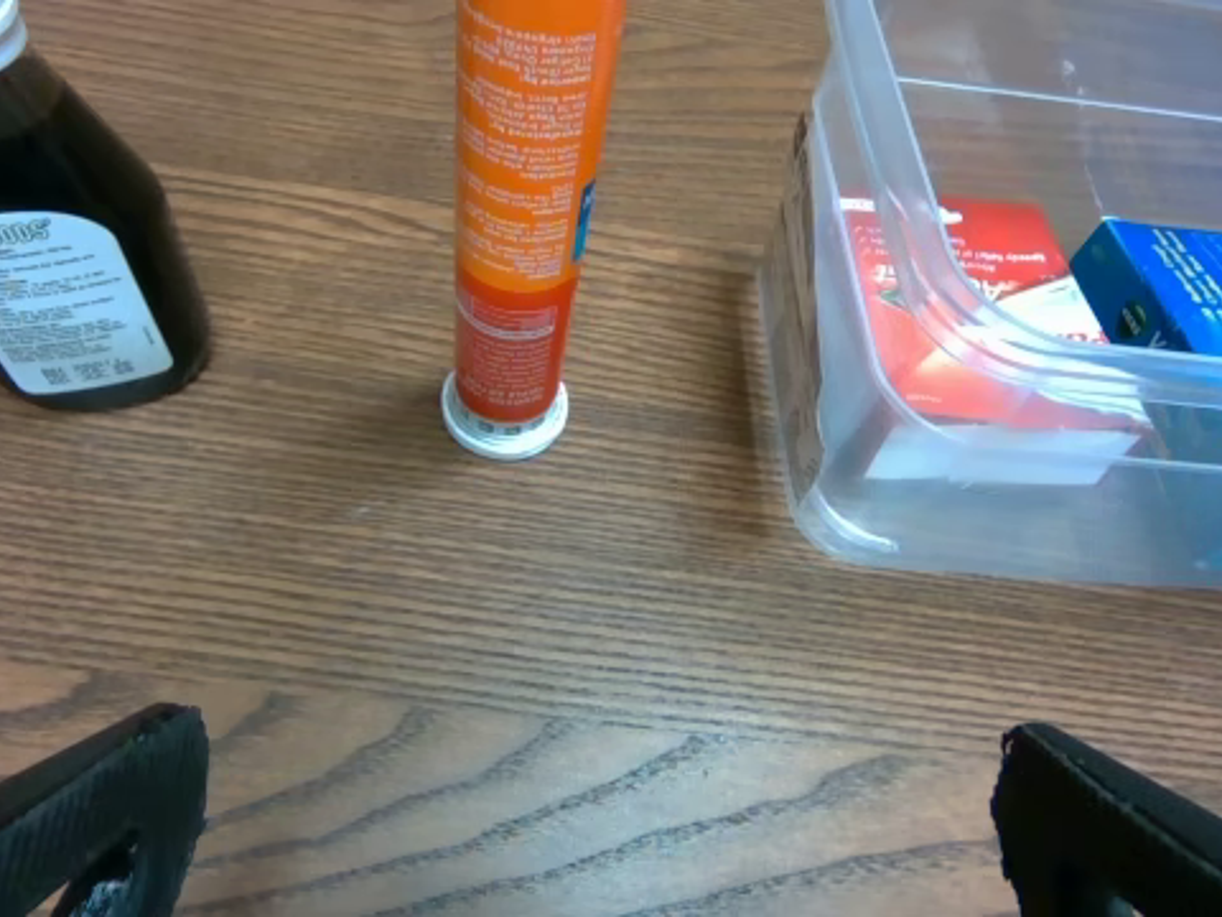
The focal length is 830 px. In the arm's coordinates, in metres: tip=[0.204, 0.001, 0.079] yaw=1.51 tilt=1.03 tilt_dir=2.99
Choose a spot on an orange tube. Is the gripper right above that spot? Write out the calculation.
Orange tube: pixel (535, 49)
Where the gripper would land: (530, 857)
Error right in the image ≈ -0.014 m
Error up in the image ≈ 0.096 m
Image right, in the arm's axes = (cos(yaw), sin(yaw)) = (cos(1.51), sin(1.51)) = (0.061, 0.998)
Image up, in the arm's axes = (-sin(yaw), cos(yaw)) = (-0.998, 0.061)
Move = error right × image right + error up × image up = -0.014 × (0.061, 0.998) + 0.096 × (-0.998, 0.061) = (-0.097, -0.008) m
Goal = tip + move = (0.204, 0.001) + (-0.097, -0.008) = (0.107, -0.007) m
Length of the move = √((-0.097)² + (-0.008)²) = 0.097 m
Lined up (within 0.02 m)? 0.097 ≥ 0.02, so no
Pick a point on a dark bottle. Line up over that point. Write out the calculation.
Dark bottle: pixel (21, 202)
Where the gripper would land: (530, 857)
Error right in the image ≈ -0.108 m
Error up in the image ≈ 0.102 m
Image right, in the arm's axes = (cos(yaw), sin(yaw)) = (cos(1.51), sin(1.51)) = (0.061, 0.998)
Image up, in the arm's axes = (-sin(yaw), cos(yaw)) = (-0.998, 0.061)
Move = error right × image right + error up × image up = -0.108 × (0.061, 0.998) + 0.102 × (-0.998, 0.061) = (-0.108, -0.102) m
Goal = tip + move = (0.204, 0.001) + (-0.108, -0.102) = (0.096, -0.101) m
Length of the move = √((-0.108)² + (-0.102)²) = 0.149 m
Lined up before the move (within 0.02 m)? 0.149 ≥ 0.02, so no
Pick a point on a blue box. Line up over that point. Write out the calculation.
Blue box: pixel (1197, 291)
Where the gripper would land: (530, 857)
Error right in the image ≈ 0.188 m
Error up in the image ≈ 0.152 m
Image right, in the arm's axes = (cos(yaw), sin(yaw)) = (cos(1.51), sin(1.51)) = (0.061, 0.998)
Image up, in the arm's axes = (-sin(yaw), cos(yaw)) = (-0.998, 0.061)
Move = error right × image right + error up × image up = 0.188 × (0.061, 0.998) + 0.152 × (-0.998, 0.061) = (-0.140, 0.197) m
Goal = tip + move = (0.204, 0.001) + (-0.140, 0.197) = (0.064, 0.198) m
Length of the move = √((-0.140)² + 0.197²) = 0.242 m
Lined up before the move (within 0.02 m)? 0.242 ≥ 0.02, so no
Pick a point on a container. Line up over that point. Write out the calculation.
Container: pixel (1174, 113)
Where the gripper would land: (530, 857)
Error right in the image ≈ 0.175 m
Error up in the image ≈ 0.194 m
Image right, in the arm's axes = (cos(yaw), sin(yaw)) = (cos(1.51), sin(1.51)) = (0.061, 0.998)
Image up, in the arm's axes = (-sin(yaw), cos(yaw)) = (-0.998, 0.061)
Move = error right × image right + error up × image up = 0.175 × (0.061, 0.998) + 0.194 × (-0.998, 0.061) = (-0.183, 0.186) m
Goal = tip + move = (0.204, 0.001) + (-0.183, 0.186) = (0.021, 0.187) m
Length of the move = √((-0.183)² + 0.186²) = 0.261 m
Lined up before the move (within 0.02 m)? 0.261 ≥ 0.02, so no
